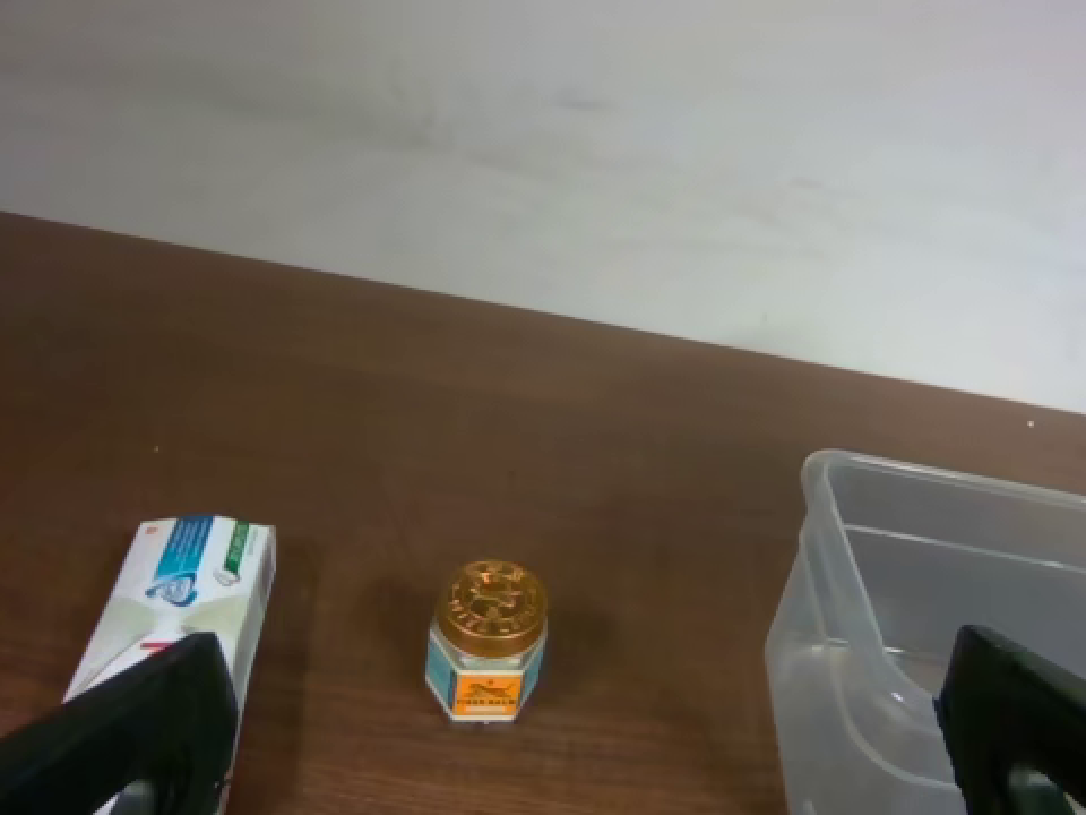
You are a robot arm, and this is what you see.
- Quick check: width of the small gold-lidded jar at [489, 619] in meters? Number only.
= 0.040
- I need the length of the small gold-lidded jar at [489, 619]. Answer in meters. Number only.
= 0.060
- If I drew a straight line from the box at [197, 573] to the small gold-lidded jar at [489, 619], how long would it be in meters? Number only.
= 0.114
